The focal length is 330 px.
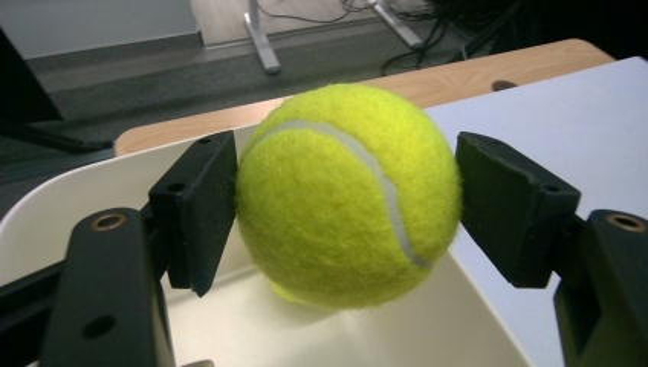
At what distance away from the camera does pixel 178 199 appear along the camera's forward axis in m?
0.067

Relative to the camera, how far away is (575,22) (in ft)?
4.291

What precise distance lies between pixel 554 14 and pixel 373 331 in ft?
5.430

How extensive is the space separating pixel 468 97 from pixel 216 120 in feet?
1.192

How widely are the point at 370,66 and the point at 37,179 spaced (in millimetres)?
1464

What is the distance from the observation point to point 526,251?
2.88 inches

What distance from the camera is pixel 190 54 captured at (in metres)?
1.605

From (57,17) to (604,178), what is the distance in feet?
6.241

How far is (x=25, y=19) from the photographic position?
136.5 centimetres

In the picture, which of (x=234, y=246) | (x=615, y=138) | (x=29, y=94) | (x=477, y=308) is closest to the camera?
(x=477, y=308)

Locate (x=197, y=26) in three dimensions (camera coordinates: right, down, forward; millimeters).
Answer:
(-606, -756, 1589)

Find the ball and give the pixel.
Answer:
(347,190)

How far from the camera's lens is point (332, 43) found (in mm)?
1762

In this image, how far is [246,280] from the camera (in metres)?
0.283

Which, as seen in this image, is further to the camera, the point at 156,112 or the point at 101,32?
the point at 101,32

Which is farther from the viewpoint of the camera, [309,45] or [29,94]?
[309,45]

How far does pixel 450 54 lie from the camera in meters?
1.778

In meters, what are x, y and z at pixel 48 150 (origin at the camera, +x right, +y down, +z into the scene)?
(-1.044, -0.125, 1.246)
